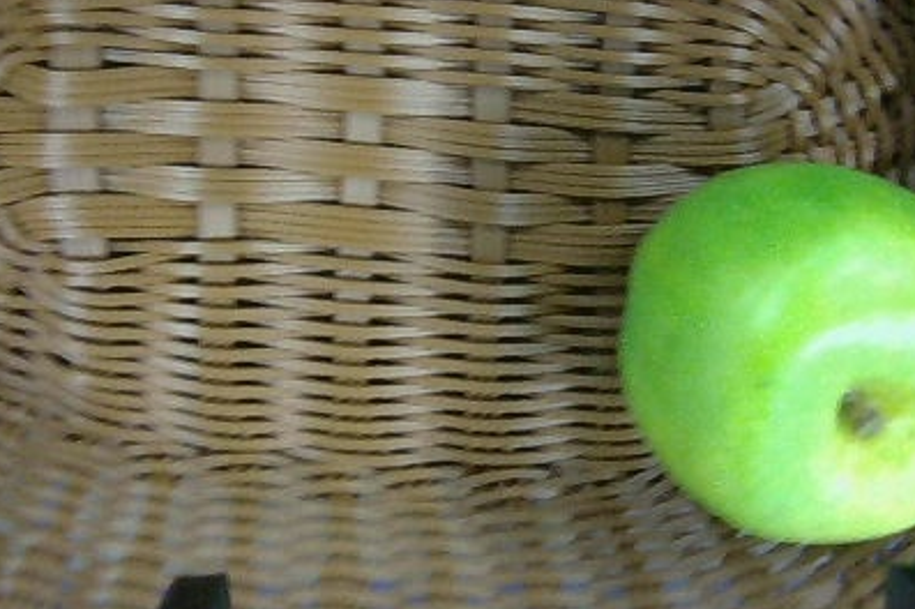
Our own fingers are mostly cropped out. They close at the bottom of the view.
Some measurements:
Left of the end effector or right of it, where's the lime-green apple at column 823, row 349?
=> right
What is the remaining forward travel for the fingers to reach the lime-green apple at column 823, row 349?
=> 5.3 centimetres
